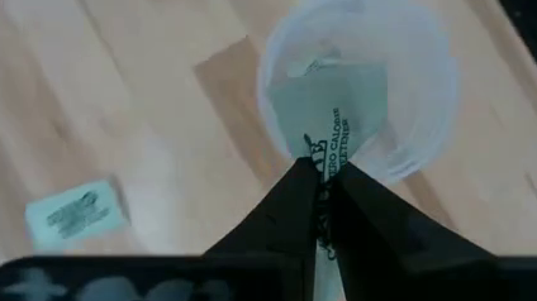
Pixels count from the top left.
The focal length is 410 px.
Prompt: If the camera image were flipped horizontally, on which side of the pale green packet at pixel column 79, row 214 would the green-and-white packet at pixel column 329, row 103 appear, left or right?
Response: left

Prompt: In a depth image where larger numbers mean farther from the camera, which would have the larger value, the green-and-white packet at pixel column 329, row 103 or the pale green packet at pixel column 79, row 214?
Response: the pale green packet

Prompt: Would the green-and-white packet at pixel column 329, row 103 need a longer hook than the pale green packet at pixel column 79, row 214 to pull it in to the camera?
Response: no

Prompt: To place a cup beside the pale green packet at pixel column 79, row 214 on the side away from the green-and-white packet at pixel column 329, row 103, should it go left or right of the pale green packet at pixel column 79, row 214 in the image?
Response: left

